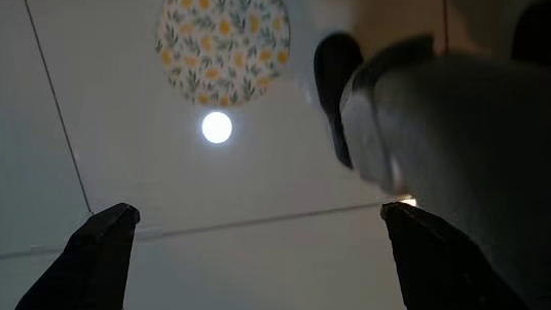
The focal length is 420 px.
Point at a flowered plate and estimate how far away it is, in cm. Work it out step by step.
Location: (222, 37)
Edges: (157, 37), (290, 37)
Apparent span = 290 − 157 = 133 px
Physical span ≈ 19.5 cm
Distance = focal length × physical span ÷ apparent span = 420 × 19.5 ÷ 133 = 61.6 cm
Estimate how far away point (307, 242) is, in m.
0.69
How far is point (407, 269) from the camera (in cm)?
9.8
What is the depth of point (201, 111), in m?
0.65
